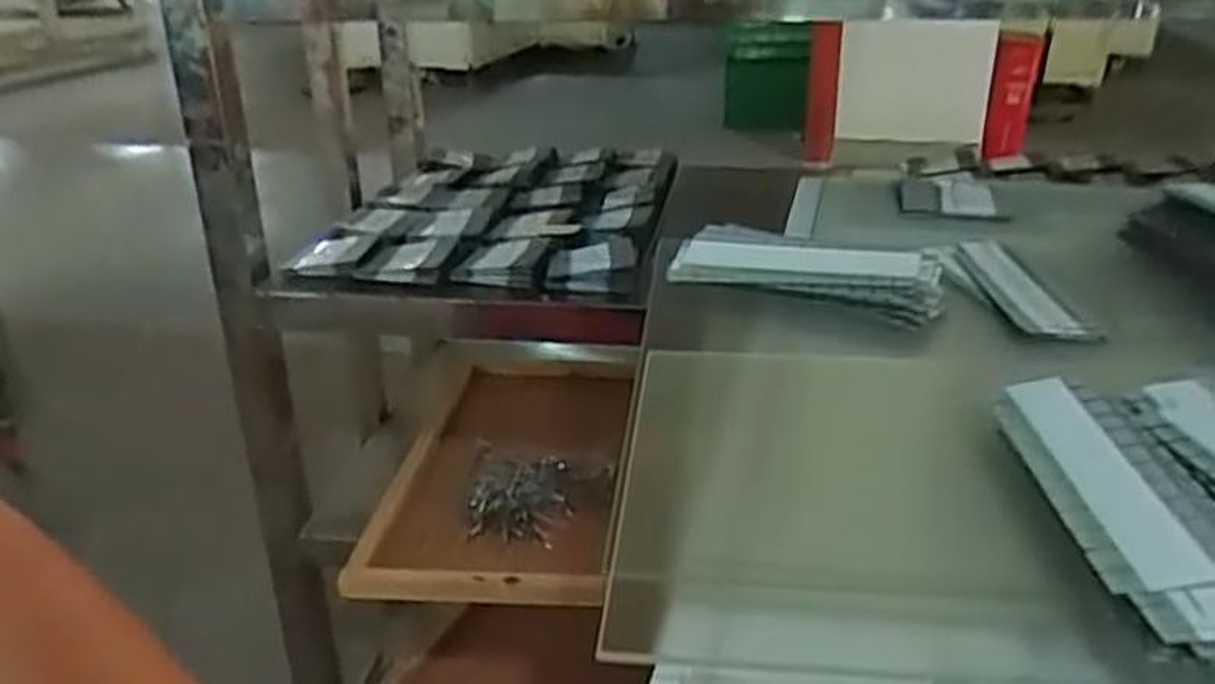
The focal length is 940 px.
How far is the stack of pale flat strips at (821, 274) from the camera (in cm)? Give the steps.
Edge pixels: (680, 244), (943, 295)
Real size ≈ 14.7 cm
Size in the image = √((943 - 680)² + (295 - 244)²) = 268 px
Depth = focal length · real size / size in the image = 940 · 14.7 / 268 = 51.6 cm
